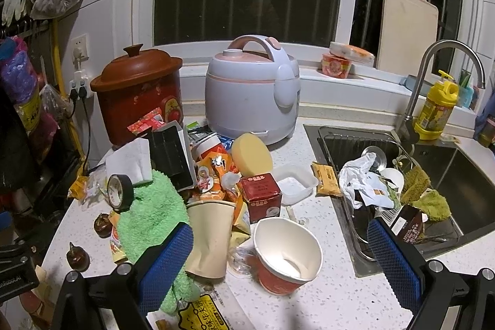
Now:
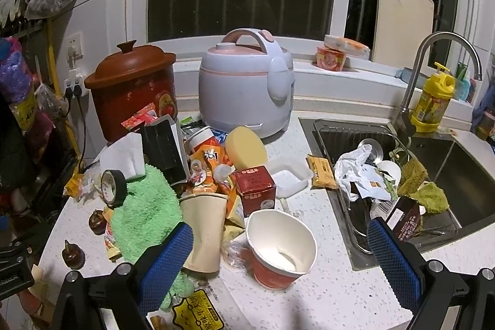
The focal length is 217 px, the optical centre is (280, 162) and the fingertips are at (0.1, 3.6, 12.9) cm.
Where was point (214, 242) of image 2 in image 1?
[221, 249]
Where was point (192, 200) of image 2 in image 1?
[200, 206]
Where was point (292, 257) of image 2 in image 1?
[297, 263]
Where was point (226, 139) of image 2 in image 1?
[232, 145]
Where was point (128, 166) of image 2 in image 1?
[135, 172]
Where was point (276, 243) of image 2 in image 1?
[281, 249]
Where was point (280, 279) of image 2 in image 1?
[286, 285]
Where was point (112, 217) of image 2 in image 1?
[119, 222]
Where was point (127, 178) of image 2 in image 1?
[133, 183]
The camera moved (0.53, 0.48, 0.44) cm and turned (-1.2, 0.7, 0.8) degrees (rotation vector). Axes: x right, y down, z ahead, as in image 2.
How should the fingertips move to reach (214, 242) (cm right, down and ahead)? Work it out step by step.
In image 1: (221, 249)
Lens distortion: small
With the camera's turn undone = (221, 249) rotated by (1.2, -0.7, -0.8) degrees = (220, 245)
Disparity in x = 220 - 214 = 6 px, too small to triangulate
Depth by eye ≈ 20.5 cm
Right of the camera ≈ -6.8 cm
Down from the camera ≈ 8.2 cm
From the fingertips = (right, down, depth) - fingertips = (-6.8, 8.2, 20.5) - (0.1, 3.6, 12.9) = (-6.9, 4.6, 7.6) cm
Between the fingers? no
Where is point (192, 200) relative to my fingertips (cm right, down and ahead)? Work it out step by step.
In image 1: (200, 206)
Lens distortion: small
With the camera's turn undone = (200, 206) rotated by (1.2, -0.7, -0.8) degrees = (198, 203)
Disparity in x = 198 - 192 = 6 px, too small to triangulate
Depth by eye ≈ 23.1 cm
Right of the camera ≈ -10.0 cm
Down from the camera ≈ 4.3 cm
From the fingertips = (right, down, depth) - fingertips = (-10.0, 4.3, 23.1) - (0.1, 3.6, 12.9) = (-10.1, 0.7, 10.2) cm
Between the fingers? no
